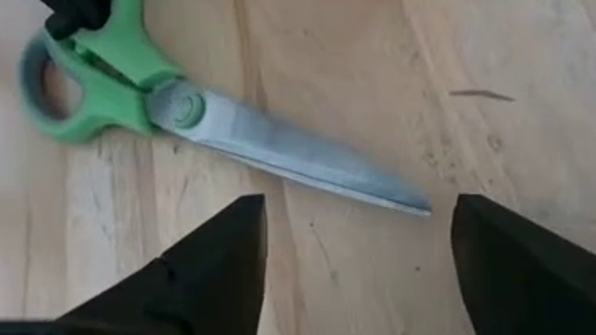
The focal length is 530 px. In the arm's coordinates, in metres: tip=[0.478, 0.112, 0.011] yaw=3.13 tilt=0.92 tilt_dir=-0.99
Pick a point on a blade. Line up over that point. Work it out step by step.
Blade: pixel (305, 162)
Spot straight below the gripper: (402, 226)
Gap right in the image ≈ -0.021 m
Gap up in the image ≈ 0.018 m
Image right, in the arm's axes = (cos(yaw), sin(yaw)) = (cos(3.13), sin(3.13)) = (-1.000, 0.012)
Image up, in the arm's axes = (-sin(yaw), cos(yaw)) = (-0.012, -1.000)
Move = gap right × image right + gap up × image up = -0.021 × (-1.000, 0.012) + 0.018 × (-0.012, -1.000) = (0.021, -0.018) m
Goal = tip + move = (0.478, 0.112) + (0.021, -0.018) = (0.499, 0.094) m
Distance to move = √(0.021² + (-0.018)²) = 0.028 m
Lined up before the move (within 0.02 m)? 0.028 ≥ 0.02, so no
